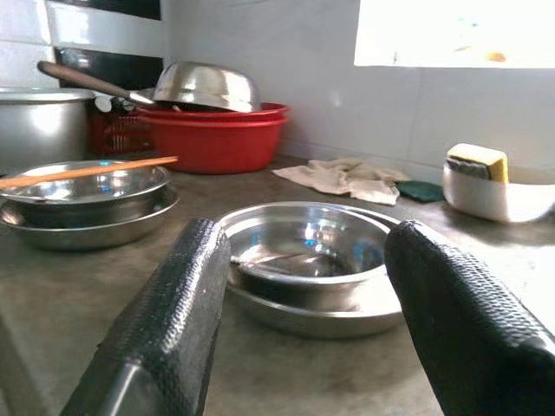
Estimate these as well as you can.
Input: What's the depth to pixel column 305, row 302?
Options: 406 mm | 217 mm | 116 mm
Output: 217 mm
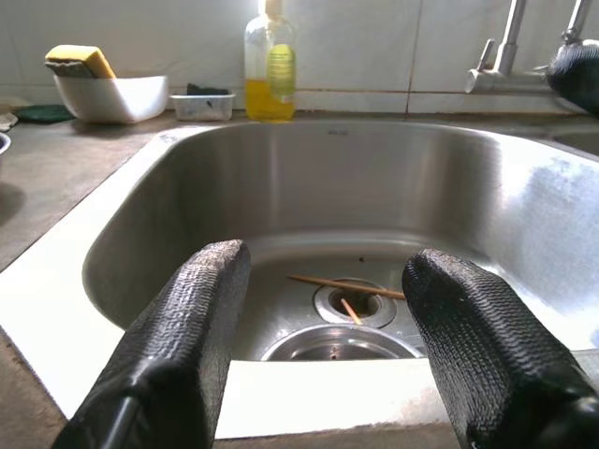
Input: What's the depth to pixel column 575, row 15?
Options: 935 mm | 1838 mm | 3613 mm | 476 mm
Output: 476 mm
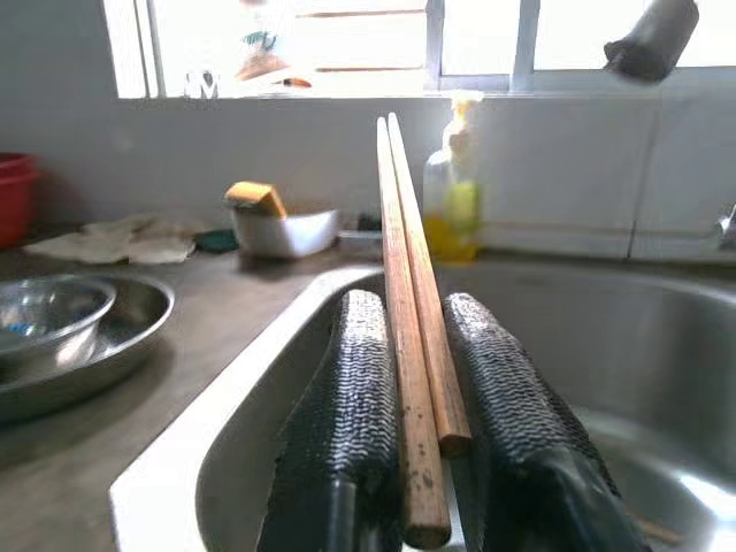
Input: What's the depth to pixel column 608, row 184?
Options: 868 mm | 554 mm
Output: 554 mm
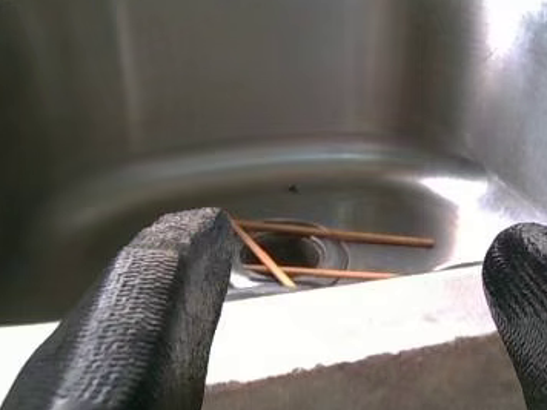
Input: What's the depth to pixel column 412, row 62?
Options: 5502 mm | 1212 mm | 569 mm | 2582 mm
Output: 569 mm
